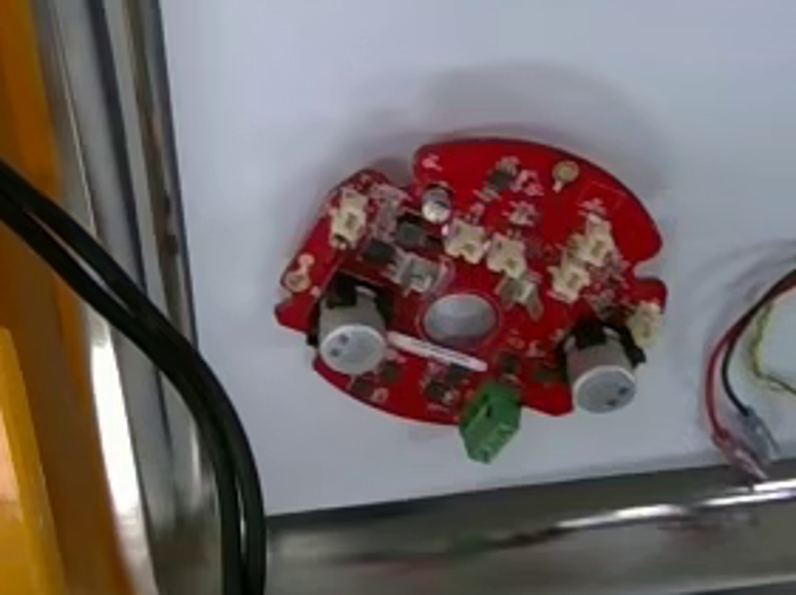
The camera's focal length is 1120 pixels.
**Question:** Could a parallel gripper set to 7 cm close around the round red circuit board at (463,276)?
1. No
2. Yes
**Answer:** 1.

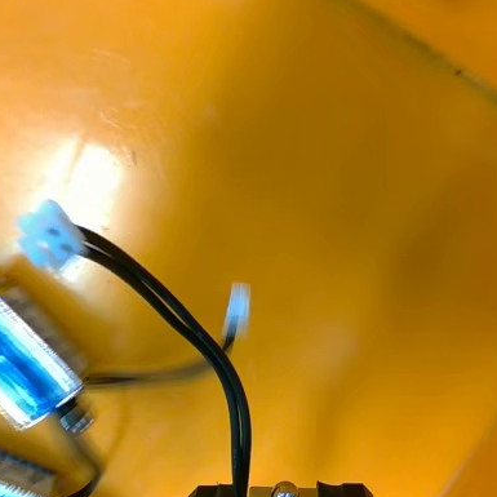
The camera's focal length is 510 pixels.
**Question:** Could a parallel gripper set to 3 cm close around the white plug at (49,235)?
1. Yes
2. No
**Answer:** 1.

